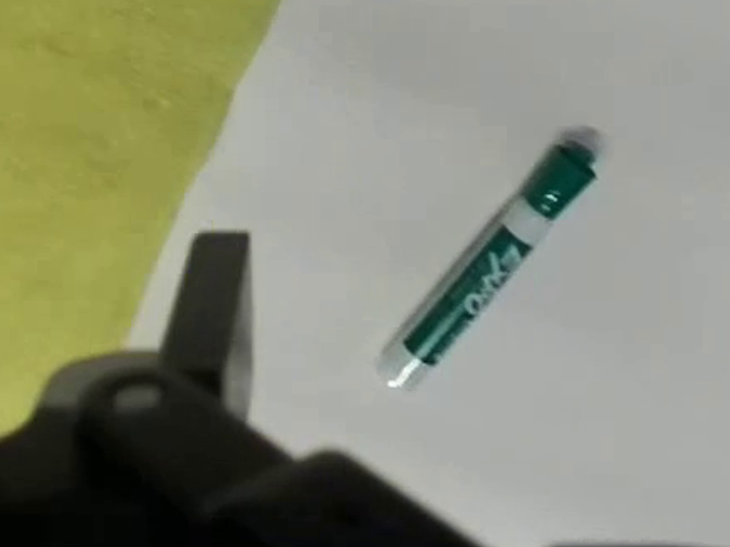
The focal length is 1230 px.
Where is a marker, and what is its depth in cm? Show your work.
Location: (490, 260)
Edges: (386, 385), (595, 137)
Apparent size = √((595 − 386)² + (385 − 137)²) = 324 px
Actual size ≈ 13.2 cm
Distance from the camera = focal length × actual size ÷ apparent size = 1230 × 13.2 ÷ 324 = 50.1 cm
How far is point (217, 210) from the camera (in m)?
0.465
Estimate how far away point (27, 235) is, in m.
0.465
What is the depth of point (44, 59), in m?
0.438
